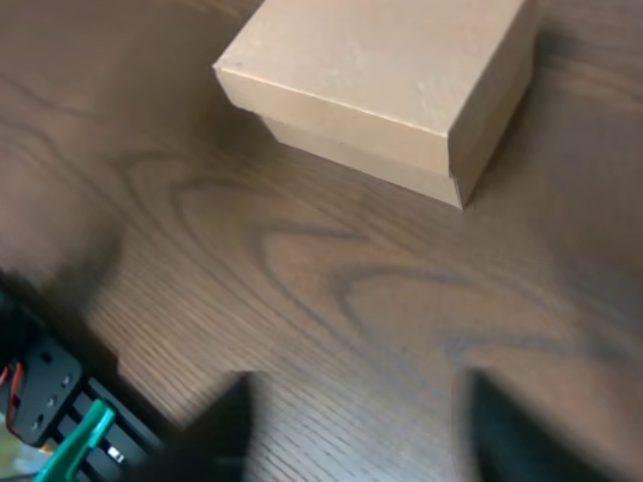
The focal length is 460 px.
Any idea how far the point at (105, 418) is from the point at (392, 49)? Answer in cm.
34.4 centimeters
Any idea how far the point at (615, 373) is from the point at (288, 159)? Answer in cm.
30.9 centimeters
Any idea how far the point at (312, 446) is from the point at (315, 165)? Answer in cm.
23.2 centimeters
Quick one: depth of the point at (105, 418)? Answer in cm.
36.2 centimeters
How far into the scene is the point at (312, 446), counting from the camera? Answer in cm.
31.9 centimeters
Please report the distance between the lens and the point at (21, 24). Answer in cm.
72.8 centimeters
